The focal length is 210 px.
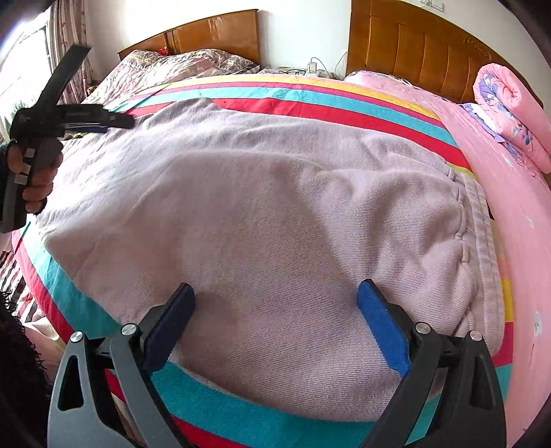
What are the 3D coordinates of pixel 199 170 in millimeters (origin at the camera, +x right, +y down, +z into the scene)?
(-68, -51, 174)

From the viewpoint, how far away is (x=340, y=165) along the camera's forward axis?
18.2cm

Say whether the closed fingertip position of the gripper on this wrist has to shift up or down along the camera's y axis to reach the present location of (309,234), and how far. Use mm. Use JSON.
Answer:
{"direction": "up", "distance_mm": 33}

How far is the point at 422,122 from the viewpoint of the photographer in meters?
0.279

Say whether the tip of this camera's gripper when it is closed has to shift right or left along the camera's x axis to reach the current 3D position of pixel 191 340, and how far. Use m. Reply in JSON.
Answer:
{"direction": "left", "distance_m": 0.049}

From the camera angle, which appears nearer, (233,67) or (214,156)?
(214,156)

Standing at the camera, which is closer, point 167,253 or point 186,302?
point 186,302

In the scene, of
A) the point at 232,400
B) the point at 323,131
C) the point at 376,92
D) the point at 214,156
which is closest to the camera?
the point at 232,400

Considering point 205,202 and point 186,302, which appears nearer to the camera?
point 186,302

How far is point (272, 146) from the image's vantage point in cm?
21.0

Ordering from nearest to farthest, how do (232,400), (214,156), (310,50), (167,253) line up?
1. (232,400)
2. (167,253)
3. (214,156)
4. (310,50)

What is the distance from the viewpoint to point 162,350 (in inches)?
2.66

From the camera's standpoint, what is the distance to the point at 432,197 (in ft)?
0.476

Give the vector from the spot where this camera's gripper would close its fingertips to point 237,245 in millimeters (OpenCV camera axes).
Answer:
(-26, -26, 6)

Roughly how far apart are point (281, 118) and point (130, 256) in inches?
8.57

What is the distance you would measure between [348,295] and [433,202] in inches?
4.36

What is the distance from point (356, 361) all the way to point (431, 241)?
10.3 cm

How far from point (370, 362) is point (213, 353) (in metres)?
0.087

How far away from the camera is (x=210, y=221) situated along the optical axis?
0.146 m

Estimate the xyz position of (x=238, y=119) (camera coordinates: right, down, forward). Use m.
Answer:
(-0.048, -0.137, 0.241)

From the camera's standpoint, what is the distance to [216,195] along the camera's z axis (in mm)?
157

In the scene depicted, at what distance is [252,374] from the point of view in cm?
9.3

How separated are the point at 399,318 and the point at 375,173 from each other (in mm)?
130

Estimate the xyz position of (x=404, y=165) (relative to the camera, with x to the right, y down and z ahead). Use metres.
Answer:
(0.124, -0.061, 0.173)

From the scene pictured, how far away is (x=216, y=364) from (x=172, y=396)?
4.5 centimetres

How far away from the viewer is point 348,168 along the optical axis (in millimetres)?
180

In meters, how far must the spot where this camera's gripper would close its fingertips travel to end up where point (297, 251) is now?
0.025
